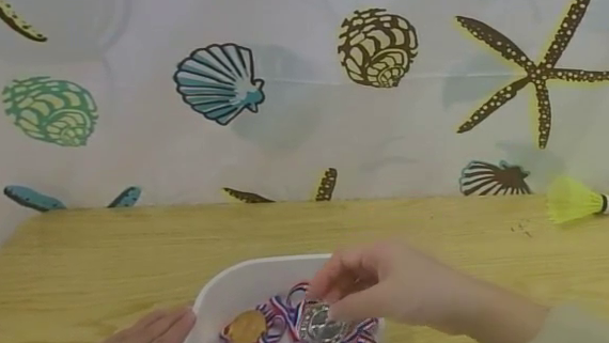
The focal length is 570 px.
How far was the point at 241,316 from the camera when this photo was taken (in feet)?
1.946

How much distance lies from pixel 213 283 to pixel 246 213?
18.8cm

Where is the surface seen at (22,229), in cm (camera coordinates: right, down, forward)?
(-31.1, 6.9, 80.1)

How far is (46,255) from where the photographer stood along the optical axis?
29.55 inches

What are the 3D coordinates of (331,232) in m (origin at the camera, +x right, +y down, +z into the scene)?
(0.033, 0.078, 0.692)

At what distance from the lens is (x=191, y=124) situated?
2.277ft

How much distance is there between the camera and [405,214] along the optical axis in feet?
2.288

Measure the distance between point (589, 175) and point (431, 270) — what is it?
1.234 ft

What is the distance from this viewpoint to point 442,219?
2.217 feet

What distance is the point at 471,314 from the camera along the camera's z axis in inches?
14.45

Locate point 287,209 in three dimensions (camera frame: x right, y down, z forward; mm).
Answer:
(-17, 50, 735)

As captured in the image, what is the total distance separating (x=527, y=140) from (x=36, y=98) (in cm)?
52.5

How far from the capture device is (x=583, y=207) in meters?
0.613

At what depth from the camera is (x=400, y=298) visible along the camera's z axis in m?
0.386

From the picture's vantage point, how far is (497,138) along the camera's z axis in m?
0.637
